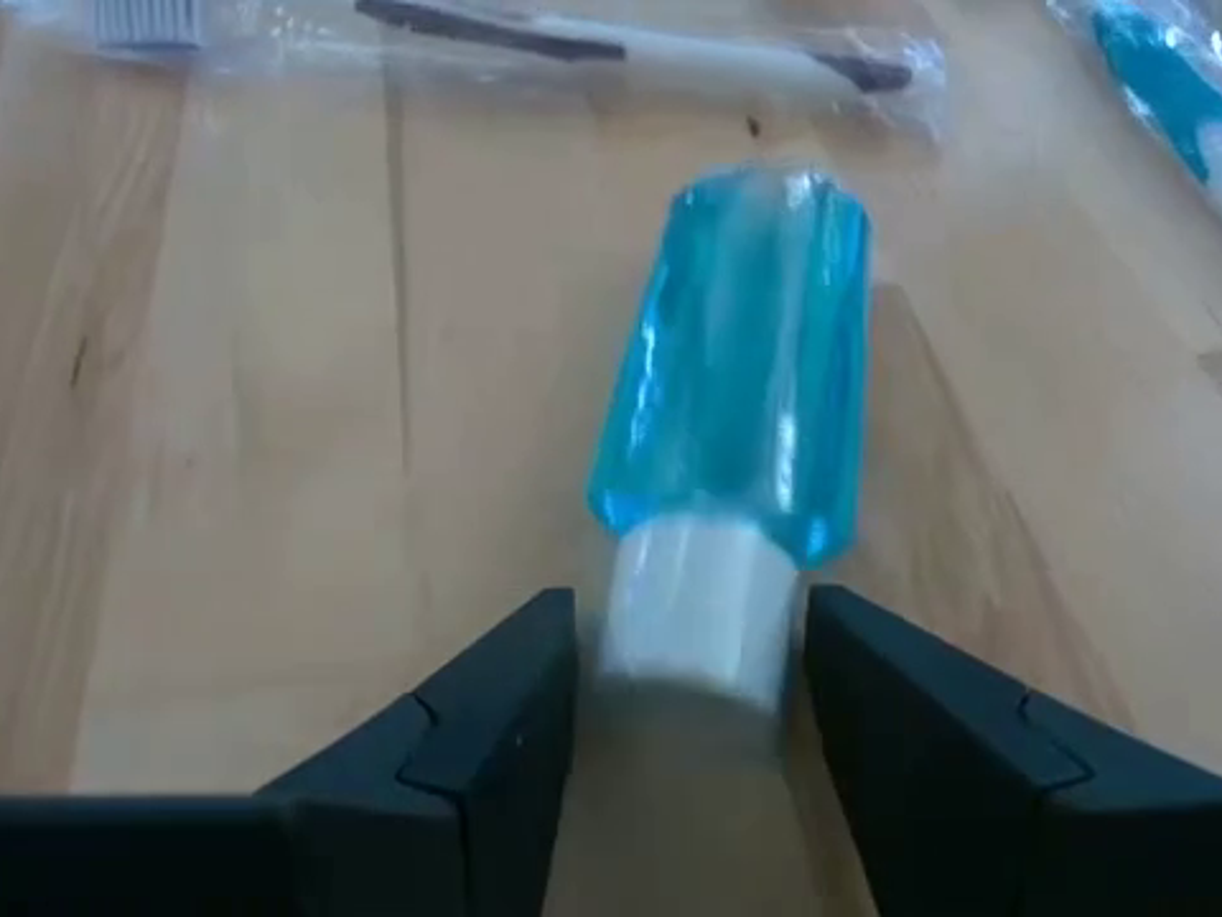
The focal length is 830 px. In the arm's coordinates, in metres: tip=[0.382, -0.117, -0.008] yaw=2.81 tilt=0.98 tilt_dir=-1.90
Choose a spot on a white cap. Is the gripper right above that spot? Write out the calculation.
White cap: pixel (693, 599)
Spot straight below the gripper: (700, 609)
Offset right in the image ≈ -0.002 m
Offset up in the image ≈ -0.007 m
Image right, in the arm's axes = (cos(yaw), sin(yaw)) = (cos(2.81), sin(2.81)) = (-0.946, 0.326)
Image up, in the arm's axes = (-sin(yaw), cos(yaw)) = (-0.326, -0.946)
Move = offset right × image right + offset up × image up = -0.002 × (-0.946, 0.326) + (-0.007) × (-0.326, -0.946) = (0.004, 0.006) m
Target = tip + move = (0.382, -0.117) + (0.004, 0.006) = (0.386, -0.111) m
Length of the move = √(0.004² + 0.006²) = 0.007 m
Lined up (within 0.02 m)? 0.007 < 0.02, so yes
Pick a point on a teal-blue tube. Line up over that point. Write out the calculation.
Teal-blue tube: pixel (734, 357)
Spot straight below the gripper: (700, 609)
Offset right in the image ≈ 0.004 m
Offset up in the image ≈ 0.028 m
Image right, in the arm's axes = (cos(yaw), sin(yaw)) = (cos(2.81), sin(2.81)) = (-0.946, 0.326)
Image up, in the arm's axes = (-sin(yaw), cos(yaw)) = (-0.326, -0.946)
Move = offset right × image right + offset up × image up = 0.004 × (-0.946, 0.326) + 0.028 × (-0.326, -0.946) = (-0.013, -0.025) m
Target = tip + move = (0.382, -0.117) + (-0.013, -0.025) = (0.369, -0.142) m
Length of the move = √((-0.013)² + (-0.025)²) = 0.028 m
Lined up to begin with (within 0.02 m)? 0.028 ≥ 0.02, so no
